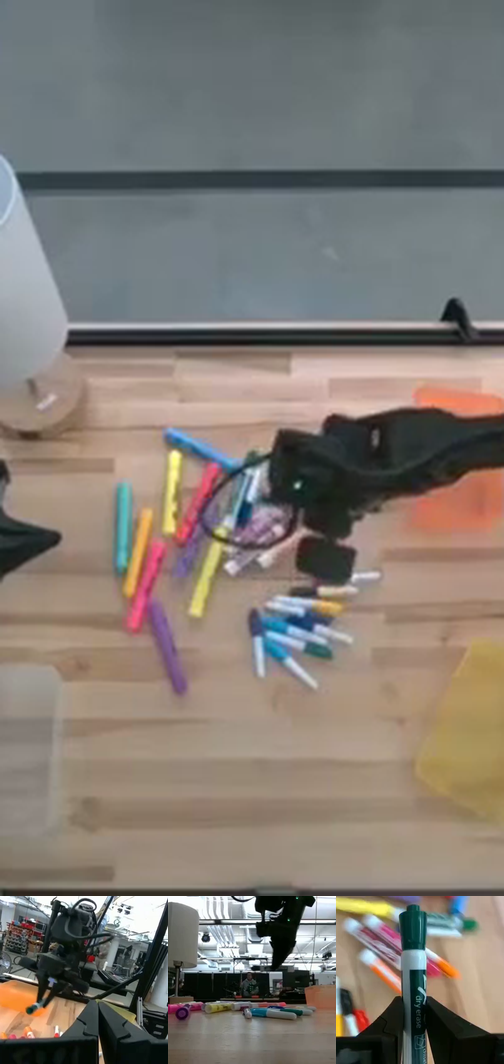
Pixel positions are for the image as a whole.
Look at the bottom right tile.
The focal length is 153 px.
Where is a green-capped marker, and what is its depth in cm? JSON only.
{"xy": [412, 966], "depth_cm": 9.1}
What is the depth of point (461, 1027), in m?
0.065
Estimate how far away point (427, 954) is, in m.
0.209
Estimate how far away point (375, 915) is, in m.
0.201
